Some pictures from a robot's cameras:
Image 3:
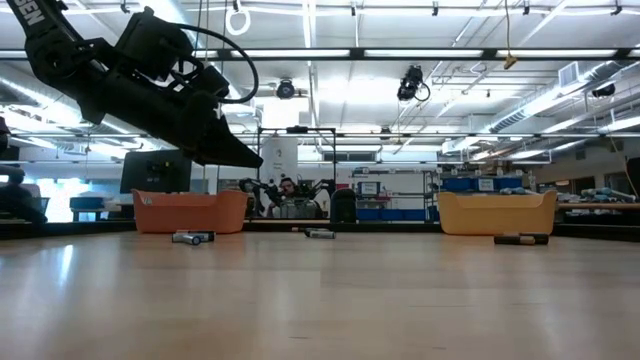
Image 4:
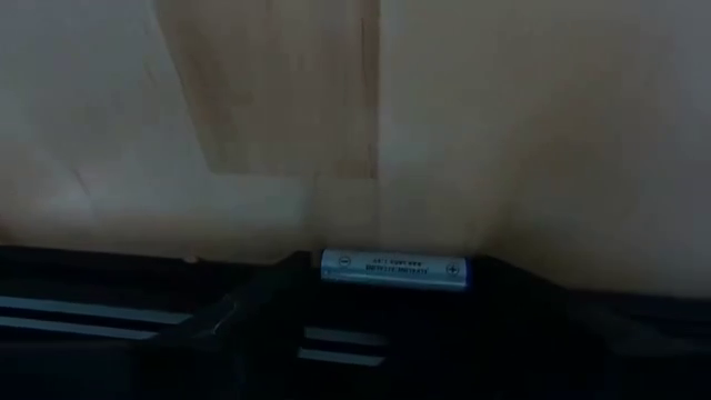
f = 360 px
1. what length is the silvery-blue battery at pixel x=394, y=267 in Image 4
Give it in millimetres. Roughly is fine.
Approx. 39 mm.
